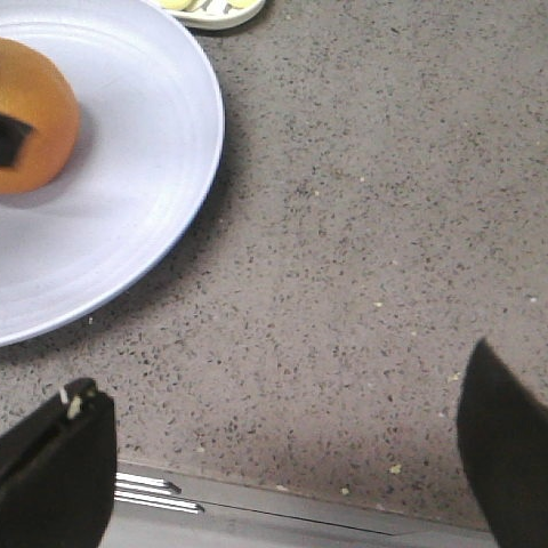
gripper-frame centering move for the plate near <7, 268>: left by 0.129 m, down by 0.026 m
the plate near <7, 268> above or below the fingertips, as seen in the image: above
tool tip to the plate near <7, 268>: 0.200 m
